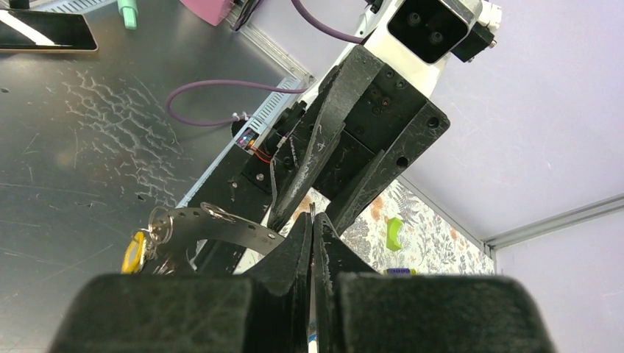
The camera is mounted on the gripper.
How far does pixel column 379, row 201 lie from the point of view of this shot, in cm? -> around 79.5 centimetres
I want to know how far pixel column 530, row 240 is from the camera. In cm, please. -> around 97.0 centimetres
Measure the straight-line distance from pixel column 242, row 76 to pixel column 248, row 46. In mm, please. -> around 115 millimetres
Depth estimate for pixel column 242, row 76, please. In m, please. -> around 0.720 metres
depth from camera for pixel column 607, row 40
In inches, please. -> around 24.0 inches
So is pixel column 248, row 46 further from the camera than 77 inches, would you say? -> nope
